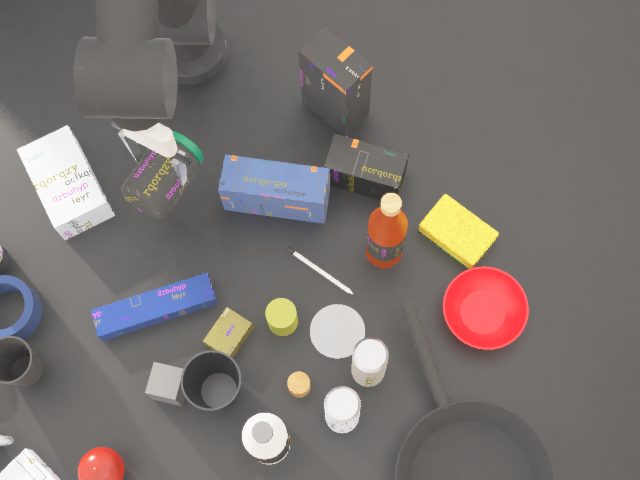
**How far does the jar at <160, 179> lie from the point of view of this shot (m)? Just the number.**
1.43

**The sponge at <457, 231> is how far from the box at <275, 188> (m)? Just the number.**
0.30

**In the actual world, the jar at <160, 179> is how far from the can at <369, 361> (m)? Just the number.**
0.41

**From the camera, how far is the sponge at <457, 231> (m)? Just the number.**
1.55

